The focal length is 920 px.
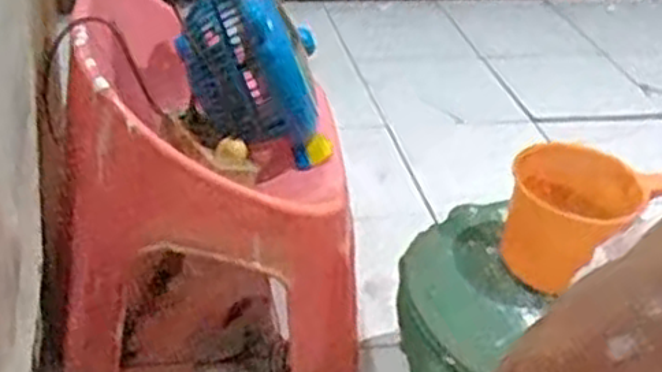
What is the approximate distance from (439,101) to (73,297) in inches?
37.71

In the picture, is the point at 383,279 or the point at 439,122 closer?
the point at 383,279

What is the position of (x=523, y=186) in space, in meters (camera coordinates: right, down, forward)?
(0.207, 0.000, 1.017)

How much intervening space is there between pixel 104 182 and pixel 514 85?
3.625ft

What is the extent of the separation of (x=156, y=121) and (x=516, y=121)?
905 mm

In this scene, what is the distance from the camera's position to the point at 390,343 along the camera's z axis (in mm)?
1252

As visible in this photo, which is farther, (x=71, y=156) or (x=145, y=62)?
(x=145, y=62)

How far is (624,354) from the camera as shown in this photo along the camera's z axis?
0.954 ft

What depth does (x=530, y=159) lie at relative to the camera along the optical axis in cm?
101.7

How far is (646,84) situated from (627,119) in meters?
0.134

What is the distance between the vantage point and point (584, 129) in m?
1.872

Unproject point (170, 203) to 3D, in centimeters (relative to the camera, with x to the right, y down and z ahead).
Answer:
(-19.8, 2.1, 112.8)

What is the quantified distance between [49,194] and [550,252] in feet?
1.818

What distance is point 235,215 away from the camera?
1.175m

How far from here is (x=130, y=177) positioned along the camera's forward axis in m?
1.068

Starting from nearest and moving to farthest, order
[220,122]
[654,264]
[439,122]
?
1. [654,264]
2. [220,122]
3. [439,122]

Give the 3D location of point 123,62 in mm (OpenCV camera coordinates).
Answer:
(-243, -145, 1067)

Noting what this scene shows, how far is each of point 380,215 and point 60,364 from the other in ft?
1.893

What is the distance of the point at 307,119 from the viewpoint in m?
1.145

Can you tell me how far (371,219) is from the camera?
1.482m

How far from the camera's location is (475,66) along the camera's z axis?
1.966 metres

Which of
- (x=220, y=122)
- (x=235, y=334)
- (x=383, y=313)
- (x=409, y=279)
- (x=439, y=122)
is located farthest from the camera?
(x=439, y=122)

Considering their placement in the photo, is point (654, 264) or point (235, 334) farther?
point (235, 334)
